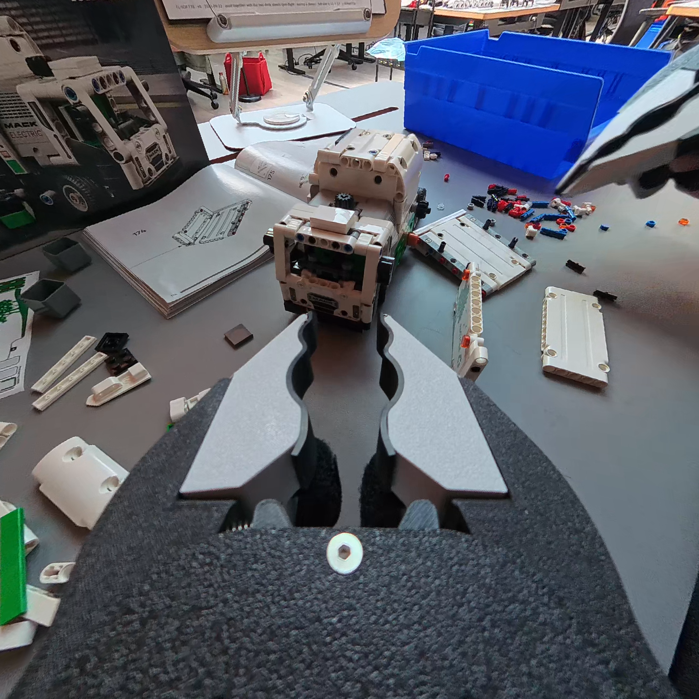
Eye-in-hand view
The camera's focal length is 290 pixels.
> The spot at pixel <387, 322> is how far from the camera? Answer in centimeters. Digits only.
12.6
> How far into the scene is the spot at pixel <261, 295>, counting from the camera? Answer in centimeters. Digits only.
25.5
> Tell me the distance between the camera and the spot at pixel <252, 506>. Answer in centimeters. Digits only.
6.3
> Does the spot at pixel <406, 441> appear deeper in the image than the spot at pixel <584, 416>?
no
